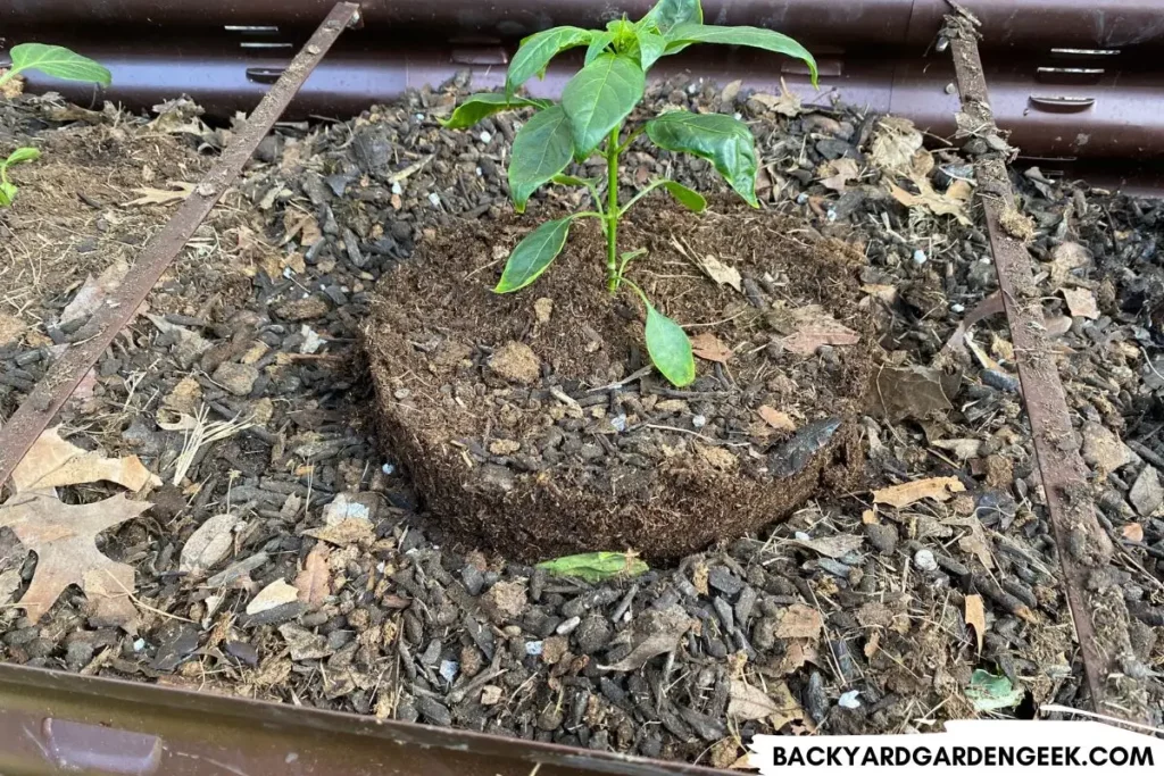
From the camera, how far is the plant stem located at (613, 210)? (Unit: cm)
The plant stem located at (613, 210) sits about 64.4cm away.

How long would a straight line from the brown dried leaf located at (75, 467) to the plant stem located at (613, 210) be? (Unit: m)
roughly 0.330m

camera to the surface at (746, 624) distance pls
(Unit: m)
Maybe 0.594m.

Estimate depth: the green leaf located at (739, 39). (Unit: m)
The depth is 0.582m.

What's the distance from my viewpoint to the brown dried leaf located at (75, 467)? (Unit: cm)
I'd say 65.7cm.

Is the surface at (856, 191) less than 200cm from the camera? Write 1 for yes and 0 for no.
1

